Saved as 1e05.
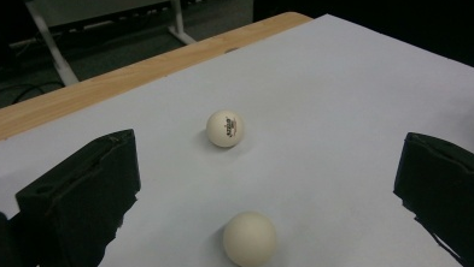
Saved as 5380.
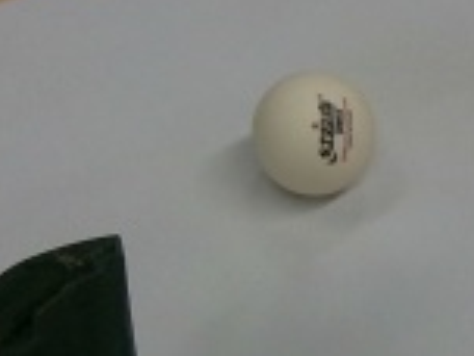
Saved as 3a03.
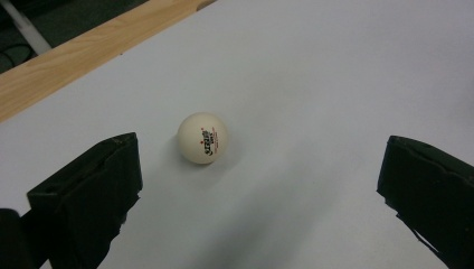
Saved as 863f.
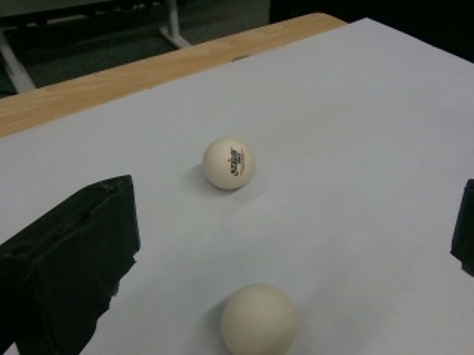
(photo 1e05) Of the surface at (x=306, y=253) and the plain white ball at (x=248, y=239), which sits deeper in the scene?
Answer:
surface at (x=306, y=253)
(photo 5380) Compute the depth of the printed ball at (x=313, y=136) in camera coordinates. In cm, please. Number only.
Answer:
20.9
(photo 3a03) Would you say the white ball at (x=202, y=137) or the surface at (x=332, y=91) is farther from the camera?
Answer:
surface at (x=332, y=91)
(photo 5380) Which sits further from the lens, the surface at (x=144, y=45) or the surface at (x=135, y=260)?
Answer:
surface at (x=144, y=45)
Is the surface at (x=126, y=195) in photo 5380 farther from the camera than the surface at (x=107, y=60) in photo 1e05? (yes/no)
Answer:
no
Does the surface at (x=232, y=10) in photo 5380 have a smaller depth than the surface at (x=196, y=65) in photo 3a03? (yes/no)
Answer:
no
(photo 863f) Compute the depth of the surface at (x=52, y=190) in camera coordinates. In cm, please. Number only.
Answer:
25.6
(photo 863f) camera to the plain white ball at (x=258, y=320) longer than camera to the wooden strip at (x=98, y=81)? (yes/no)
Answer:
no
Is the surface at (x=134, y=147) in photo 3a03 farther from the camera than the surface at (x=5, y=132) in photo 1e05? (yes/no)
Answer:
no
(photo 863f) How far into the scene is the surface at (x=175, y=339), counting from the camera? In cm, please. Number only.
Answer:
18.4
